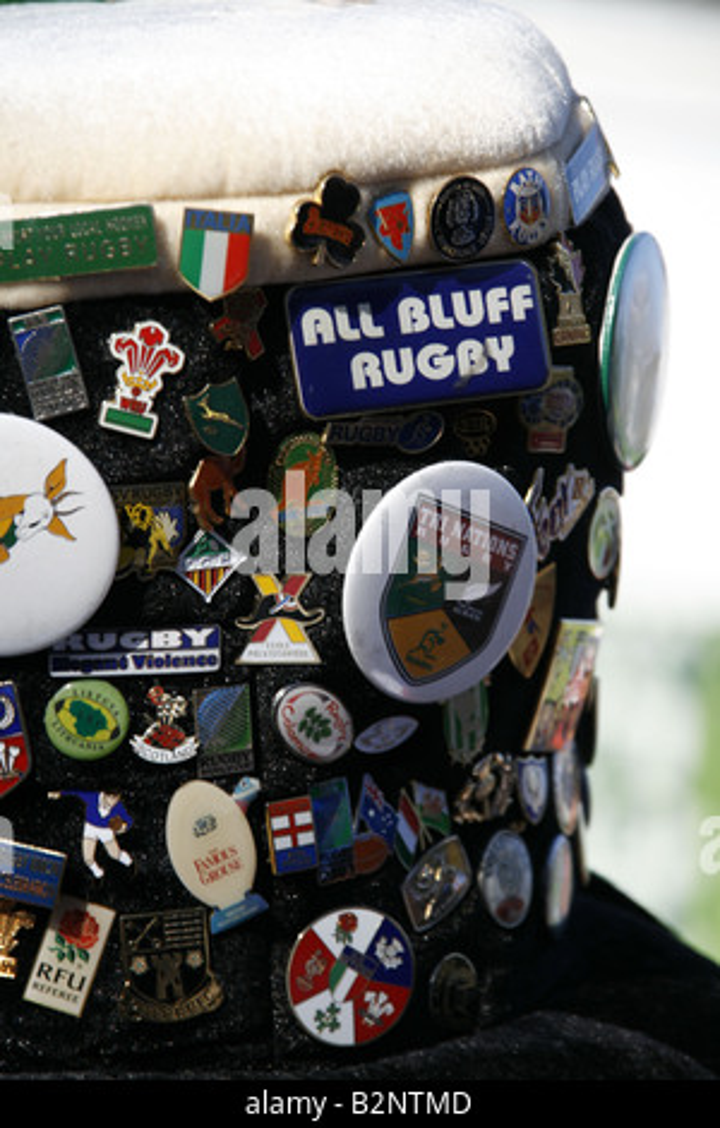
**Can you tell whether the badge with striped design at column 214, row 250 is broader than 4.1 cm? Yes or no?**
no

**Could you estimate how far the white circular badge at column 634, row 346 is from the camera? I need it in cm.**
60.7

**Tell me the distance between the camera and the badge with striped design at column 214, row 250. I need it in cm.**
53.6

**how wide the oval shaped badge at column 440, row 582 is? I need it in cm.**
5.6

